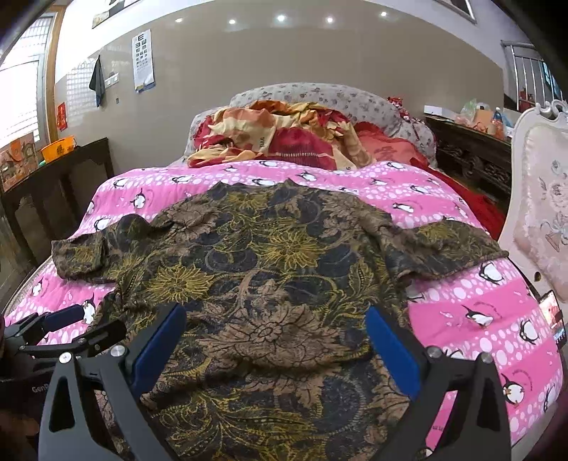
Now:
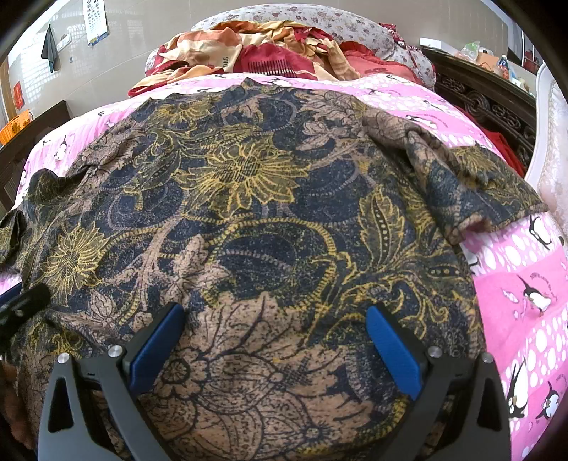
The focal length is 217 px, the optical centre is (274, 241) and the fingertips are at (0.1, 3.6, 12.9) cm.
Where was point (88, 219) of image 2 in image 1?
[187, 261]
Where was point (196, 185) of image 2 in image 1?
[265, 253]
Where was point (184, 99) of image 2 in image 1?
[246, 189]
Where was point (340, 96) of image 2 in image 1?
[348, 197]
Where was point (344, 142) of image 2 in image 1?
[346, 232]
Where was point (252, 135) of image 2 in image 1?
[295, 227]
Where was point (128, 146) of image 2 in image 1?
[210, 218]
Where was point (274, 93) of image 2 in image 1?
[307, 194]
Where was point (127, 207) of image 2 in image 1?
[221, 260]
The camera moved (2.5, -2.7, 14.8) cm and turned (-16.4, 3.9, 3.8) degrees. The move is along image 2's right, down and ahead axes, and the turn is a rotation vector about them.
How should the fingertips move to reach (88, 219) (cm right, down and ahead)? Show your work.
In image 1: (187, 261)
Lens distortion: too large to triangulate
Depth by eye ≈ 14.9 cm
Right of the camera ≈ -17.7 cm
Down from the camera ≈ -2.2 cm
From the fingertips = (right, down, depth) - fingertips = (-17.7, -2.2, 14.9) - (0.1, 3.6, 12.9) = (-17.8, -5.8, 2.0) cm
Between the fingers? no
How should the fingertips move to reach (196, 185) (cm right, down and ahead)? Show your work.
In image 1: (265, 253)
Lens distortion: too large to triangulate
Depth by eye ≈ 15.7 cm
Right of the camera ≈ -6.0 cm
Down from the camera ≈ -4.4 cm
From the fingertips = (right, down, depth) - fingertips = (-6.0, -4.4, 15.7) - (0.1, 3.6, 12.9) = (-6.1, -8.0, 2.8) cm
Between the fingers? no
